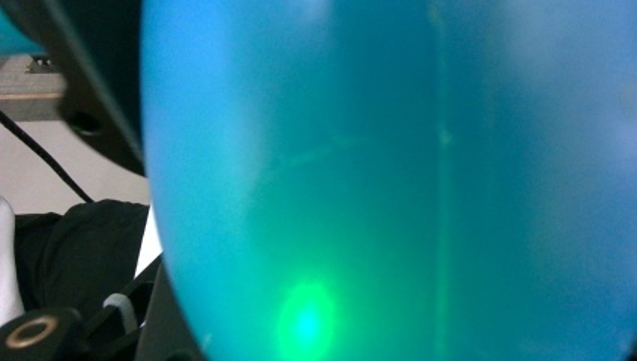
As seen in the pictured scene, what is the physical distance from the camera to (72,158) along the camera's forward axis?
1089 millimetres

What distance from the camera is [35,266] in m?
0.35

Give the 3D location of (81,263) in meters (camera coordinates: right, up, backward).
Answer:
(-0.262, -0.093, -0.360)

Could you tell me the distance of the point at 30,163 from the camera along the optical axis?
1019 millimetres

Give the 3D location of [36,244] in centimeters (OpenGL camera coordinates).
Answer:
(-31.9, -7.3, -36.8)

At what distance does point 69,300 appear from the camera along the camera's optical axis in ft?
1.13

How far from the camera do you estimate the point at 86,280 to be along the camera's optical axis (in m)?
0.35

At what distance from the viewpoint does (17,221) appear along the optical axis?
1.265 feet

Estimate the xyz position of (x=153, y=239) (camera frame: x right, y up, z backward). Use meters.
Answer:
(-0.131, -0.048, -0.259)

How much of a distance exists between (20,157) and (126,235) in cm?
98.0

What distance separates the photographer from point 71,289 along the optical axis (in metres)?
0.35

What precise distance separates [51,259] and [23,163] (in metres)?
0.92

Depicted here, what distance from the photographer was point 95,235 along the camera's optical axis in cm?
38.1

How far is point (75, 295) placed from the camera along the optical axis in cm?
34.7
